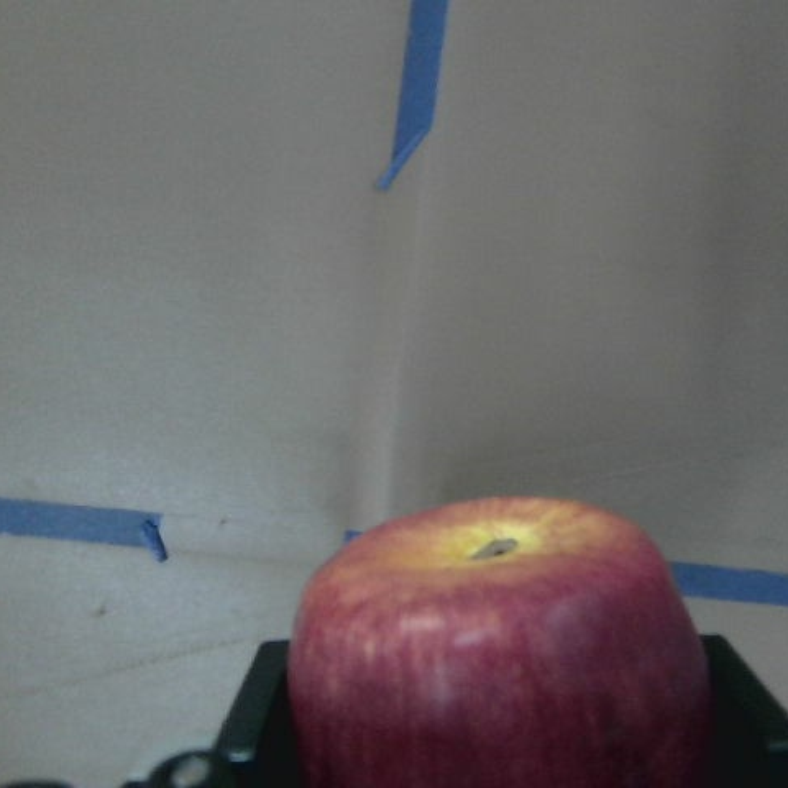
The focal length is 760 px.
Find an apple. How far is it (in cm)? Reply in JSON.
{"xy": [491, 641], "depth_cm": 12.0}
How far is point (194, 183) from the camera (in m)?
0.202
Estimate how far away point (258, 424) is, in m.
0.208
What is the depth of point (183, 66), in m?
0.199
